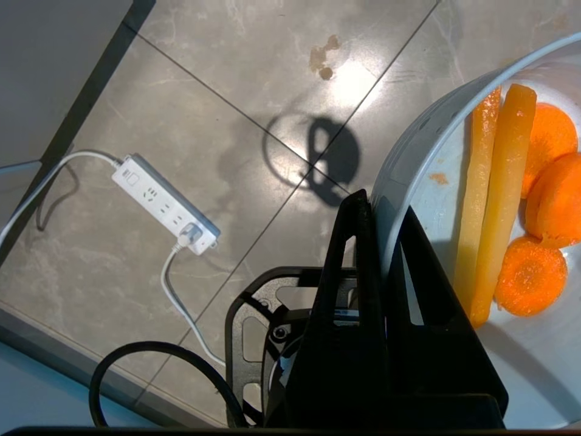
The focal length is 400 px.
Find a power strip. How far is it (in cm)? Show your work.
Position in the image: (138, 178)
Endpoints: (122, 163), (212, 247)
Size in the image = √((212 - 122)² + (247 - 163)²) = 123 px
True size ≈ 21.5 cm
Depth = focal length · true size / size in the image = 400 · 21.5 / 123 = 69.9 cm
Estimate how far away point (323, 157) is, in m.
0.736
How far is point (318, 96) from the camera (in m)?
0.705
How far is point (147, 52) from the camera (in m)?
0.670
